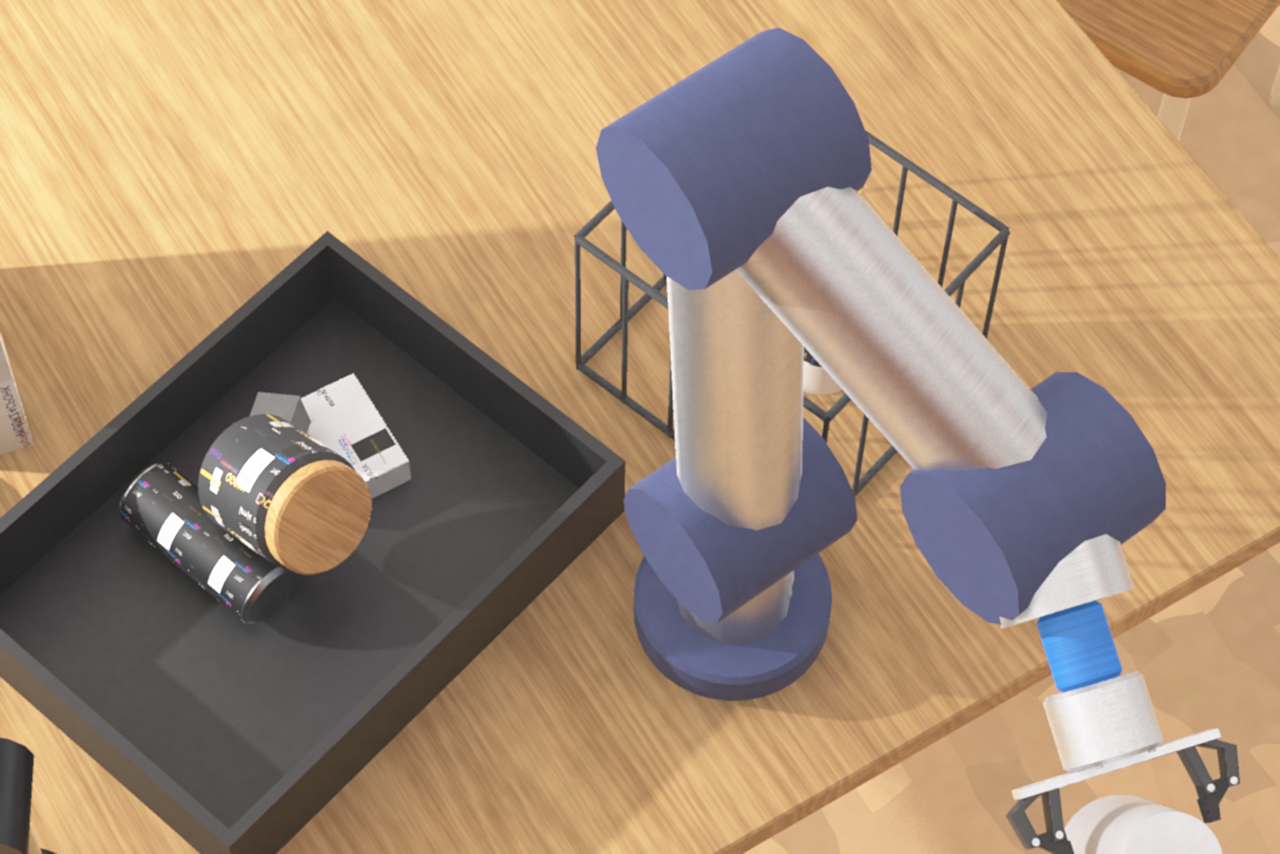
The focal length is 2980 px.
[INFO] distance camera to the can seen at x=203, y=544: 2.13 meters
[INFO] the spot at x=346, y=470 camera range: 2.07 meters
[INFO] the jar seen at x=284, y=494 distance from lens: 2.04 meters
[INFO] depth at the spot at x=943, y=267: 2.22 meters
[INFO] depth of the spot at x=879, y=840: 3.07 meters
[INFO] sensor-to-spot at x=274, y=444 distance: 2.08 meters
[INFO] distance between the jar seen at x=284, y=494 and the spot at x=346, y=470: 0.05 meters
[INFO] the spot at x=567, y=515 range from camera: 2.13 meters
